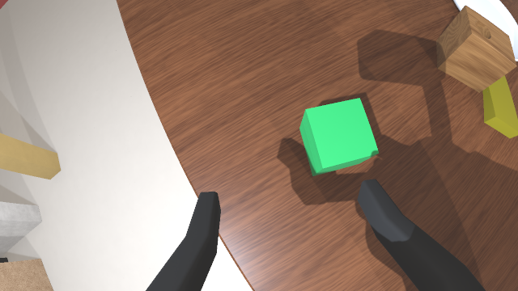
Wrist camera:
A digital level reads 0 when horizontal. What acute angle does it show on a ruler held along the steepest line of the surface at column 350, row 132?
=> about 0 degrees
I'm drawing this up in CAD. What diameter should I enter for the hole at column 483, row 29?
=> about 0.02 m
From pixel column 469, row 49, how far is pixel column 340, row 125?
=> about 0.15 m
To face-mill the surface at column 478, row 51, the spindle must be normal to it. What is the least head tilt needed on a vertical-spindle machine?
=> about 90 degrees
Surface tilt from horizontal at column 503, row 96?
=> about 11 degrees
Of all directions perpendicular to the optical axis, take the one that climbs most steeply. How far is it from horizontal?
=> about 14 degrees
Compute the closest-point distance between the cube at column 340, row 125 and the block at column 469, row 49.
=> about 0.12 m
